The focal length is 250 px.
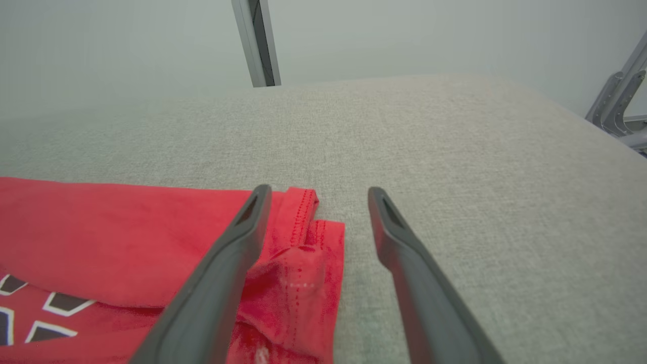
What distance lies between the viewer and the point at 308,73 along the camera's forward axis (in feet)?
2.107

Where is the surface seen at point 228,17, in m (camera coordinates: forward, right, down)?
(0.548, -0.218, -0.414)

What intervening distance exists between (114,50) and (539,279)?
2.876 feet

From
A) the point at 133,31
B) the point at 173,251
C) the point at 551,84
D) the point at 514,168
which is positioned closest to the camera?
the point at 173,251

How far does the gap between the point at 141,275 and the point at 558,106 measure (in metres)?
0.431

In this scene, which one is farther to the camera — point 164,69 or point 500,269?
point 164,69

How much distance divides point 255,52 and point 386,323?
68.1 cm

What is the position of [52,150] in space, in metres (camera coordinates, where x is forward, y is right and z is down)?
(0.249, -0.292, -0.051)

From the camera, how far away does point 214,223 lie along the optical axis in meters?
0.166

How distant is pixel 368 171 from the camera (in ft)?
0.639

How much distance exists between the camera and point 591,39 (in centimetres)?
57.7

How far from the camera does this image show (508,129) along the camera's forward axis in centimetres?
23.3

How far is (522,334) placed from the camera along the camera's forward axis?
11.5 centimetres

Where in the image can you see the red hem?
(303, 253)

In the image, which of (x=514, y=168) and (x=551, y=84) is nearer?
(x=514, y=168)

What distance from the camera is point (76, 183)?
0.201 m

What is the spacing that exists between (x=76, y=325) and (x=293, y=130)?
20.8 cm

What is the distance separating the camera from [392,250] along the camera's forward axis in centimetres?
8.1
